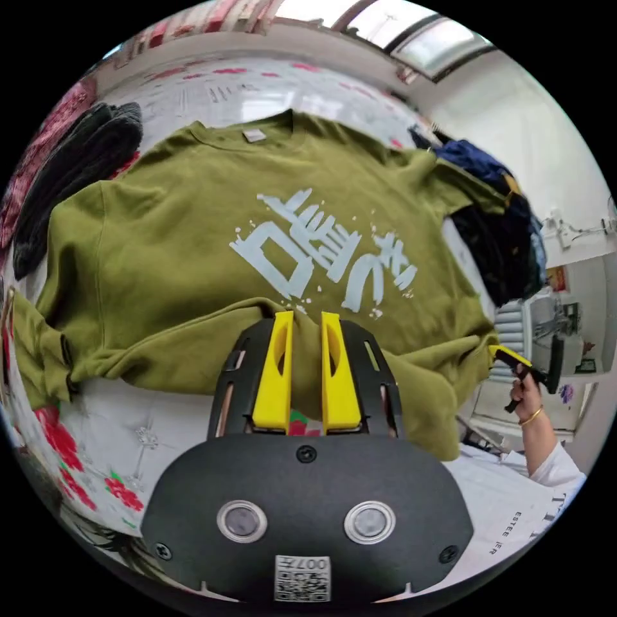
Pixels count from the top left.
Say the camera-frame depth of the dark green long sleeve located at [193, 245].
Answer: Close to 15.9 centimetres.
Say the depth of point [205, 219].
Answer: Close to 17.1 centimetres.
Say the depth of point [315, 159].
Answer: Close to 24.3 centimetres.
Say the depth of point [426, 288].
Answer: Close to 27.3 centimetres.
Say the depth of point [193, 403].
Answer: Close to 15.5 centimetres.
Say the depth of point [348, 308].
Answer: Close to 21.8 centimetres.
